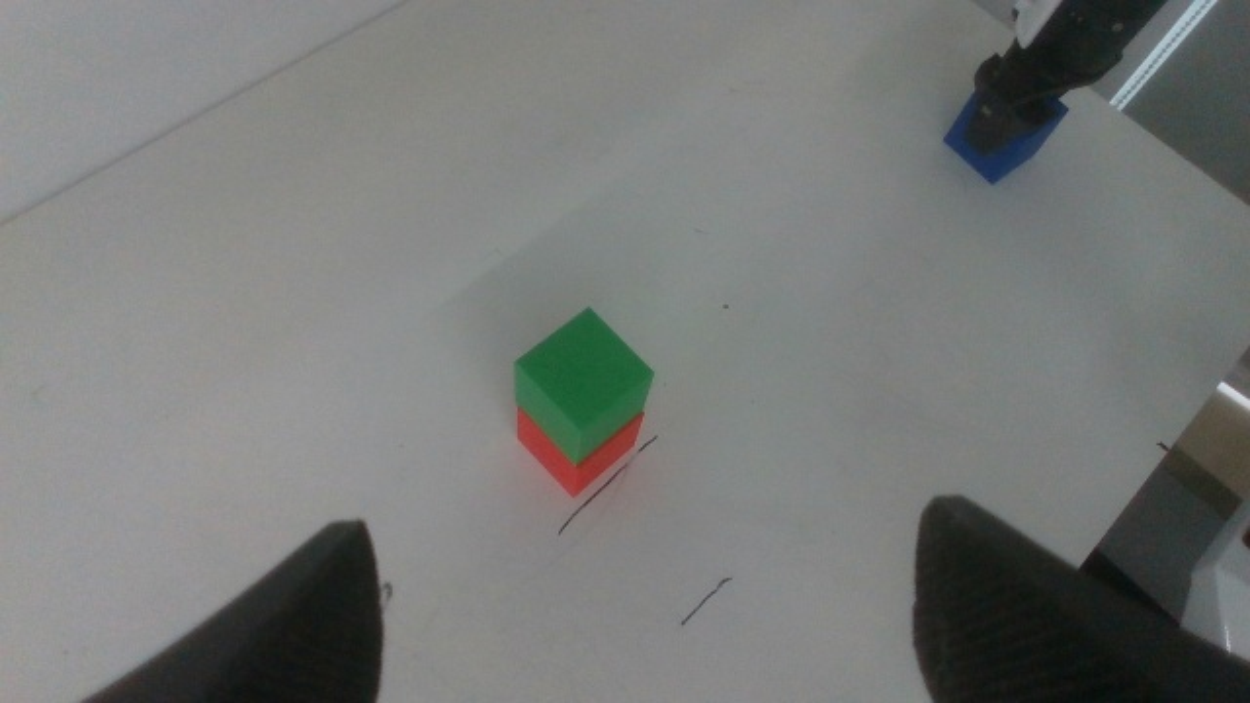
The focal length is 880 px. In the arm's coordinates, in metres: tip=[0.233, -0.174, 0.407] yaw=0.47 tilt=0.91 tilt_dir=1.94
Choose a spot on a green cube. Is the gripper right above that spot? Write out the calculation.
Green cube: pixel (583, 372)
Where the gripper would land: below the picture
Gap right in the picture ≈ 0.005 m
Gap up in the picture ≈ 0.171 m
Picture right, in the arm's axes = (cos(yaw), sin(yaw)) = (cos(0.47), sin(0.47)) = (0.892, 0.453)
Picture up, in the arm's axes = (-sin(yaw), cos(yaw)) = (-0.453, 0.892)
Move = gap right × picture right + gap up × picture up = 0.005 × (0.892, 0.453) + 0.171 × (-0.453, 0.892) = (-0.073, 0.155) m
Target = tip + move = (0.233, -0.174) + (-0.073, 0.155) = (0.160, -0.019) m
Distance to move = √((-0.073)² + 0.155²) = 0.171 m
Lined up (within 0.02 m)? 0.171 ≥ 0.02, so no
